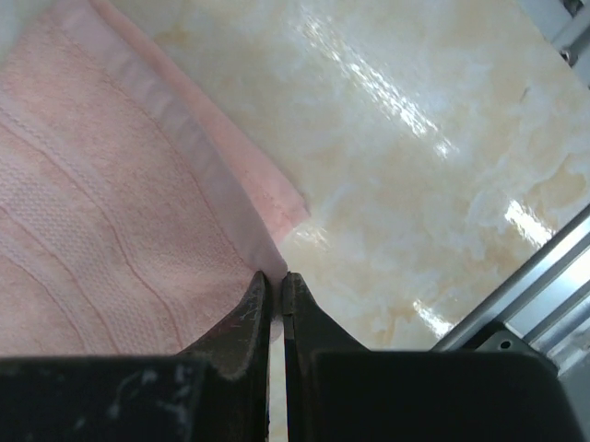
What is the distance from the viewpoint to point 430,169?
23.2 cm

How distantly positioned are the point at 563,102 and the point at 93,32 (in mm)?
252

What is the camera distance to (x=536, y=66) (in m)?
0.215

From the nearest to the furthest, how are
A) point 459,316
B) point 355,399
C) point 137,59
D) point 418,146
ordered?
point 355,399
point 137,59
point 418,146
point 459,316

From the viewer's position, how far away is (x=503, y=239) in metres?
0.253

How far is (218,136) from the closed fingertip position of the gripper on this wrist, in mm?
102

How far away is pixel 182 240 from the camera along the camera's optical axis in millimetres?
235

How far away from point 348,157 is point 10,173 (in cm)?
18.6

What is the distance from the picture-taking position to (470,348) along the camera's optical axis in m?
0.277

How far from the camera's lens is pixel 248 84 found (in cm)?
20.8

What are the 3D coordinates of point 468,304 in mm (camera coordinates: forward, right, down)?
(269, 118, 57)

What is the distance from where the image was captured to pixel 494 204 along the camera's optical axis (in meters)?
0.243

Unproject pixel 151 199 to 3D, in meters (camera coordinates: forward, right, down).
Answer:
(0.227, -0.082, -0.012)

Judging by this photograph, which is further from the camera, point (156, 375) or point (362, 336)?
point (362, 336)

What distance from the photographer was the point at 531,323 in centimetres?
27.7

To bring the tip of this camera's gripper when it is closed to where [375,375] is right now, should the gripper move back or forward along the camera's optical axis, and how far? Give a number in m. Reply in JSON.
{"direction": "back", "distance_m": 0.116}

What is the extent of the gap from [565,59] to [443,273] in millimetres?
146

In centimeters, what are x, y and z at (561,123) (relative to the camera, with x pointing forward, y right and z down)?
(22.8, 15.3, -5.6)

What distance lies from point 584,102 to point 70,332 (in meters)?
0.340

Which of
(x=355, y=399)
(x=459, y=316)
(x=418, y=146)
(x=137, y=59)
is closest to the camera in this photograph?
(x=355, y=399)

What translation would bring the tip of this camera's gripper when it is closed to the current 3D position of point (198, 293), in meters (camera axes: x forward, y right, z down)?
(0.095, -0.055, 0.023)

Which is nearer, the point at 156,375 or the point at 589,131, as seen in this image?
the point at 156,375

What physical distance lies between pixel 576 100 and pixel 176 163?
227 mm

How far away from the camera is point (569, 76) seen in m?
0.218

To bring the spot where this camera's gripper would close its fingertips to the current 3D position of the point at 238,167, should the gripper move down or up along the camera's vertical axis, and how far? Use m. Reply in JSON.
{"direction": "up", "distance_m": 0.051}

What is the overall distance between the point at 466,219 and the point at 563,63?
0.324 ft

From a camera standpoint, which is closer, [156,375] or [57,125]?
[156,375]
